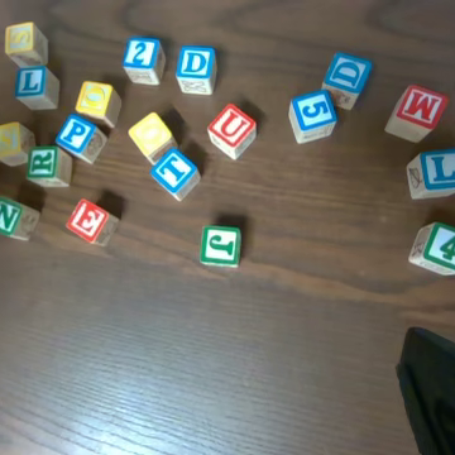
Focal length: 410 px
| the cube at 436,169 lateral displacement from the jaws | 194 mm right |
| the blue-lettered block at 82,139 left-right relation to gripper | left |
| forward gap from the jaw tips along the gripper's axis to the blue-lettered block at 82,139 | 294 mm |
